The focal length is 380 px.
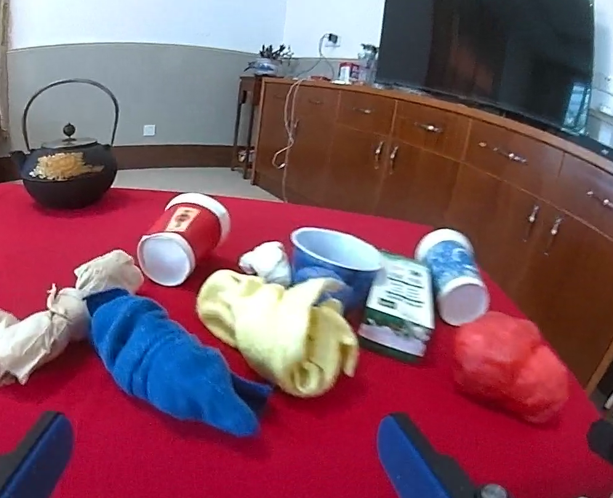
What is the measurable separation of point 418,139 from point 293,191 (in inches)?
36.75

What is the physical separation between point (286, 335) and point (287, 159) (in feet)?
6.84

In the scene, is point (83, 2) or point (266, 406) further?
point (83, 2)

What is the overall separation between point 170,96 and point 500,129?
2246 millimetres

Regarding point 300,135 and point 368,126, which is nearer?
point 368,126

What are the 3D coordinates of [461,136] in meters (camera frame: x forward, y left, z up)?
(1.295, -0.595, 0.431)

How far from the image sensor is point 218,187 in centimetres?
238.9

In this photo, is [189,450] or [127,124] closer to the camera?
[189,450]

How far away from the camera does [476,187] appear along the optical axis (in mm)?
1268

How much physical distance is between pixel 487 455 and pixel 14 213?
61.7 centimetres

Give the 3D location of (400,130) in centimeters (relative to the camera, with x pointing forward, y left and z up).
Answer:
(153.0, -41.9, 50.9)

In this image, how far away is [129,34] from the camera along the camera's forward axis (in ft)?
7.12

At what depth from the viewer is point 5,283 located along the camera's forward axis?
0.871 feet

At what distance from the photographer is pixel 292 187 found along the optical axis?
220.3cm

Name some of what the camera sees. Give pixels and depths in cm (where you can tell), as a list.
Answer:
- blue cloth (172,360): 17.7 cm
- green carton (399,305): 28.9 cm
- blue bowl (335,259)
- yellow cloth (282,332): 20.7 cm
- white paper wad (267,262): 33.3 cm
- blue-patterned cup (455,274): 34.7 cm

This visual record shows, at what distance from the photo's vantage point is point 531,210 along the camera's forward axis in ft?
3.60

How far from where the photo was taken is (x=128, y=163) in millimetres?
2527

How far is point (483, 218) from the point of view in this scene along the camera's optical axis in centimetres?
125.8
